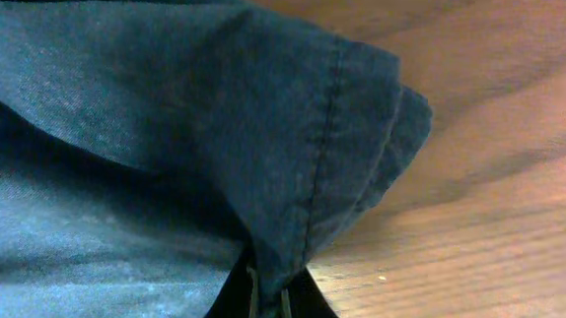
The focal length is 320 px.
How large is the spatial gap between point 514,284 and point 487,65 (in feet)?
0.24

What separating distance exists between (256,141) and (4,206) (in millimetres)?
73

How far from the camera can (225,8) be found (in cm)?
7.4

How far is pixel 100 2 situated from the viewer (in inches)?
2.85

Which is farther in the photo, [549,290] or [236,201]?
[549,290]

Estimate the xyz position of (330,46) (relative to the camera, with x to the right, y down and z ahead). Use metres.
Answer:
(0.012, -0.027, 0.078)

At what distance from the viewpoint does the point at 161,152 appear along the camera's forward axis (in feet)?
0.28

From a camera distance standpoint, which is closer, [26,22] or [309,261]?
[26,22]

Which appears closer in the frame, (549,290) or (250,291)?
(250,291)

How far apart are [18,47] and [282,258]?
0.09 meters

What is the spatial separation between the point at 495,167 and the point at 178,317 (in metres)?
0.11

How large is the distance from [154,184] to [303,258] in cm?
4.7

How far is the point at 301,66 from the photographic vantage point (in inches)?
3.10

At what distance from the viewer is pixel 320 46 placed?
0.08 m

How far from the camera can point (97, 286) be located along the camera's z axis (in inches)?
3.73

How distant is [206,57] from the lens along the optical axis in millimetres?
77

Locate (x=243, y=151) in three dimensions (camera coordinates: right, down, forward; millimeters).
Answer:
(-11, -2, 85)

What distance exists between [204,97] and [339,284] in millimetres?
71

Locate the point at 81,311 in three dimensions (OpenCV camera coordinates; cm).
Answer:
(-6.3, 4.8, 9.7)

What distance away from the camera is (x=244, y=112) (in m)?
0.08

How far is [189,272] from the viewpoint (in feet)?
0.31
